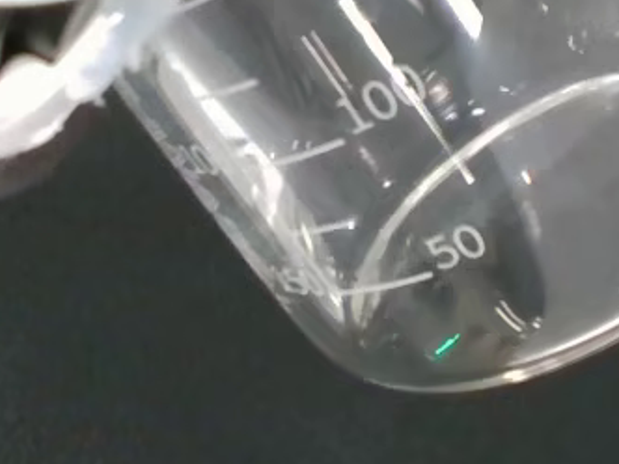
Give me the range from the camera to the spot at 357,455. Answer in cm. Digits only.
28
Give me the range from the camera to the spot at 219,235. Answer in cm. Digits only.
26
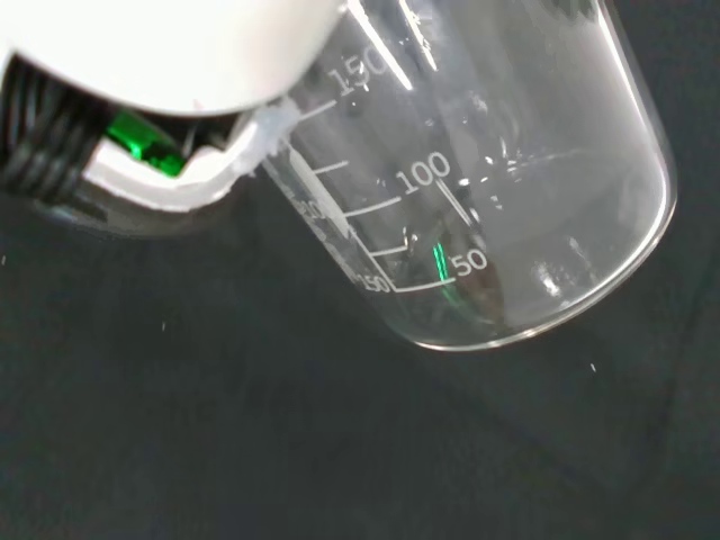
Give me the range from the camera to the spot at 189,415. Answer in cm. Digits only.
25
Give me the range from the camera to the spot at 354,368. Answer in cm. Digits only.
27
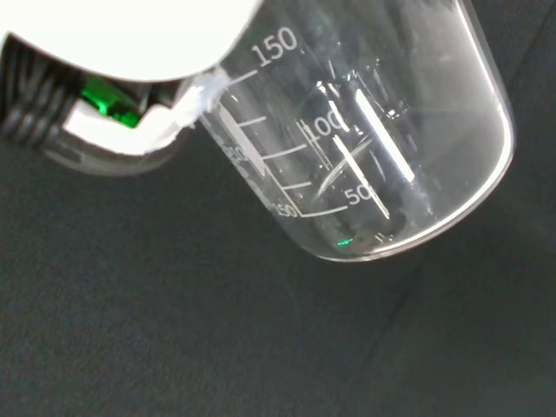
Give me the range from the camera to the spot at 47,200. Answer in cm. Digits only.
24
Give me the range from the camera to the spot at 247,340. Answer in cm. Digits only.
30
